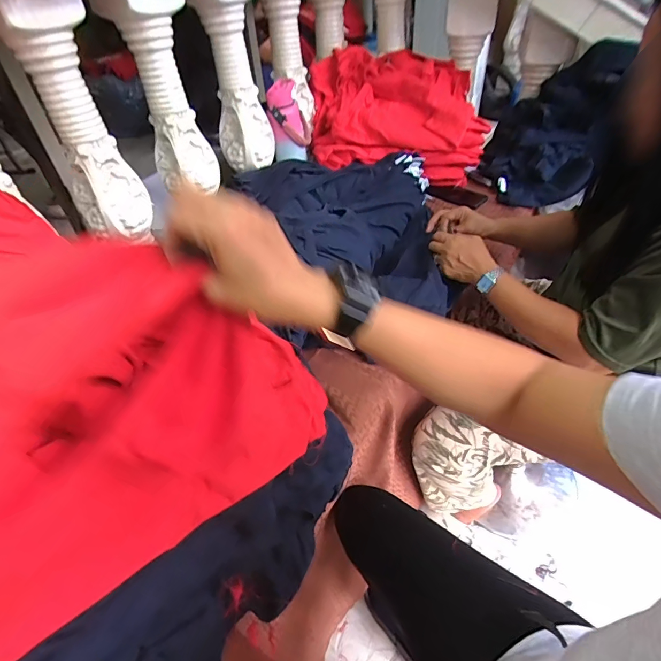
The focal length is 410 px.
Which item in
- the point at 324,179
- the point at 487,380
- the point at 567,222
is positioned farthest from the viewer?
the point at 324,179

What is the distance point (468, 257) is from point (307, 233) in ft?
0.98

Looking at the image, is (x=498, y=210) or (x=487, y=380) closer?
(x=487, y=380)

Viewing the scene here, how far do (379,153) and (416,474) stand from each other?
840mm

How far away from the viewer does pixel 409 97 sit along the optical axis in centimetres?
114.3

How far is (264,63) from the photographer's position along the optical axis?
1.51 metres

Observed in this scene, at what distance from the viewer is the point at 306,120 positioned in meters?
1.17

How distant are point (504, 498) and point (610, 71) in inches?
47.92

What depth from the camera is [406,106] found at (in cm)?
113.5

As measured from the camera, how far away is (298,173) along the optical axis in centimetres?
100.4

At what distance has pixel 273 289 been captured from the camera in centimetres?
30.2

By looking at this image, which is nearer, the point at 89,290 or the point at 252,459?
the point at 89,290

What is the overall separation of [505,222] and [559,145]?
0.44 metres

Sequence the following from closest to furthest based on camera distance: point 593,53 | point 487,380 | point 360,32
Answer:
point 487,380 < point 593,53 < point 360,32

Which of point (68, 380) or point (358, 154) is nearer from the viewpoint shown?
point (68, 380)

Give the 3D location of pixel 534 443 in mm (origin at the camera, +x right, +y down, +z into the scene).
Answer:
(177, 98, 351)

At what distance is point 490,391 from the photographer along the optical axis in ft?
1.12

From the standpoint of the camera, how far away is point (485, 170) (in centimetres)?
114.0

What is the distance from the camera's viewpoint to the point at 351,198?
99.4cm

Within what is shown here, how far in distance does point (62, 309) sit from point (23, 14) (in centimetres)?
62.8

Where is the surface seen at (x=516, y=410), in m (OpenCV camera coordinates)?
(0.156, 0.067, 0.339)

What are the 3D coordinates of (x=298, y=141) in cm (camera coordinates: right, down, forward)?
(-8.9, -51.8, 111.1)

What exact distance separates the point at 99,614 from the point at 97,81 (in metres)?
2.71
